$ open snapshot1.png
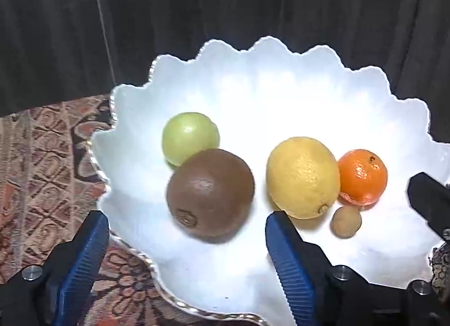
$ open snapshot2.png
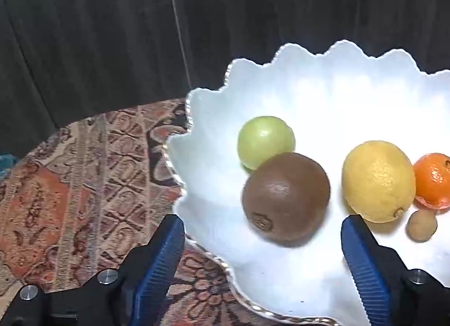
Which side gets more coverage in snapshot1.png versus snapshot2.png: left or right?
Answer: right
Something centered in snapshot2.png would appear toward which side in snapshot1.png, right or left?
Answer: left
